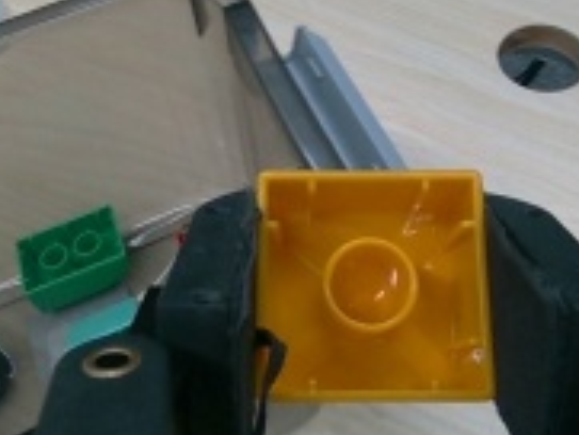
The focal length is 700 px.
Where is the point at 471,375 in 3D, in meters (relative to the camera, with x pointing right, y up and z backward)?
(0.024, -0.021, -0.092)

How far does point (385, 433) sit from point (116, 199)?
0.549 ft

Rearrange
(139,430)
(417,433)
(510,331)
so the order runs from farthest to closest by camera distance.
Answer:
(417,433)
(510,331)
(139,430)

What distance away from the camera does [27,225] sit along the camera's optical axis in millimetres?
336

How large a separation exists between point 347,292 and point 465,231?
0.062ft

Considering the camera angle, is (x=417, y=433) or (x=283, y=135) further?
(x=417, y=433)

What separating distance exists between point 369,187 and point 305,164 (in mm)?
114

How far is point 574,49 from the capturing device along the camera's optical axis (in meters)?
0.388

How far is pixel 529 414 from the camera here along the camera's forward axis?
0.080 m

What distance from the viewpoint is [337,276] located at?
0.098 m

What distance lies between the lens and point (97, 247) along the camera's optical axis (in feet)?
1.054

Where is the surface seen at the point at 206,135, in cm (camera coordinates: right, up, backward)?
(-3.8, 3.8, -32.3)

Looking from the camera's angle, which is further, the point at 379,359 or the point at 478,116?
the point at 478,116

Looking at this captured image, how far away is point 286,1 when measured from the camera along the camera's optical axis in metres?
0.424

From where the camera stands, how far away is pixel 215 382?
0.076 m

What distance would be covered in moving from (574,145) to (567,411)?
30.2 cm

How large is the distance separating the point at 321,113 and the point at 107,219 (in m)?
0.134

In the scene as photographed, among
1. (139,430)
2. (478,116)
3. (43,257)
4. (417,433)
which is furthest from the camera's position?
(478,116)

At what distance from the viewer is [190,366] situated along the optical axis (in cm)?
7.6

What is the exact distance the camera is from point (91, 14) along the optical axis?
0.843 ft

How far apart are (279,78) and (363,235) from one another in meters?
0.131

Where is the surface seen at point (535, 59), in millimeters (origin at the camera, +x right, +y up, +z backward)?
(144, 93, -400)
